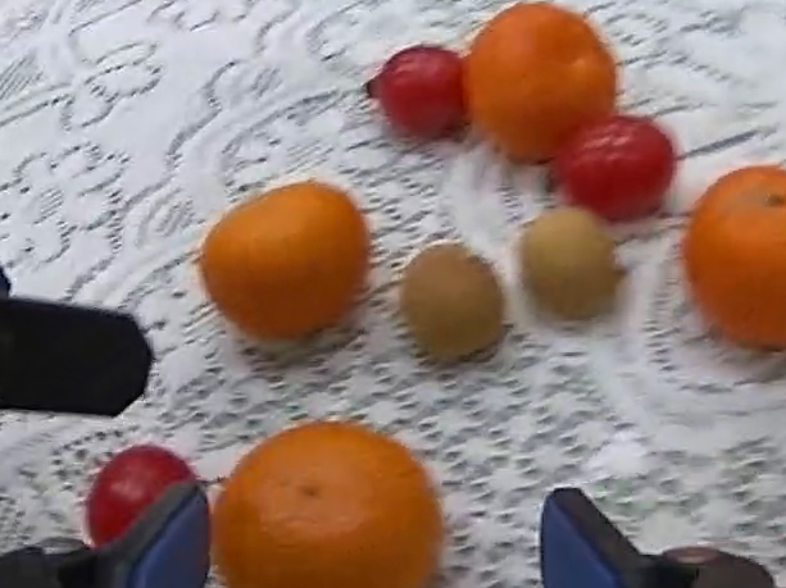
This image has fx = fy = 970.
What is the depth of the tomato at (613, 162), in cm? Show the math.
True size ~ 3.0 cm
Endpoints: (568, 141), (668, 188)
Size in pixels = sqrt((668 - 568)**2 + (188 - 141)**2) = 110 px
Depth = focal length * true size / size in pixels = 970 * 3.0 / 110 = 26.5 cm
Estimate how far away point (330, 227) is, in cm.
24.5
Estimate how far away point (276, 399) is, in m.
0.252
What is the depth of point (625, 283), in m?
0.254
